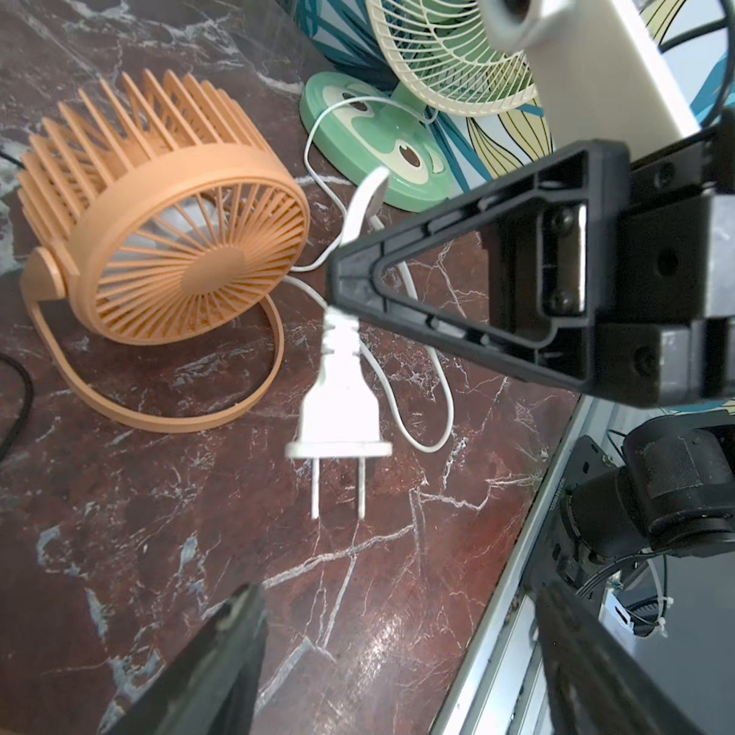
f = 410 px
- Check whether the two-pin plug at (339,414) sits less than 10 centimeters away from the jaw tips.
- yes
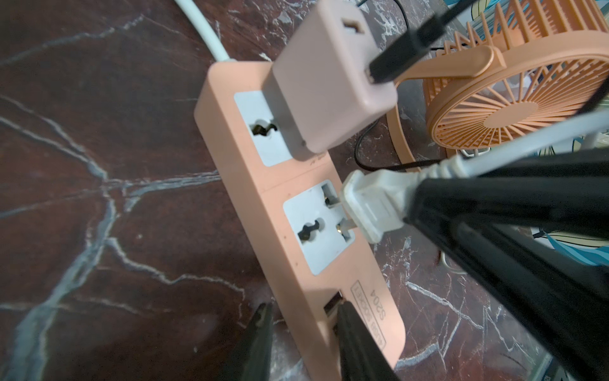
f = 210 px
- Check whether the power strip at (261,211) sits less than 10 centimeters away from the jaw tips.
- yes
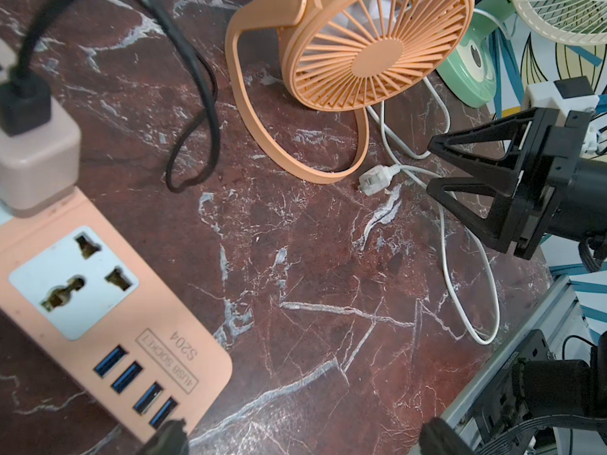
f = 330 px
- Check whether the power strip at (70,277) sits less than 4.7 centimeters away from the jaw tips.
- no
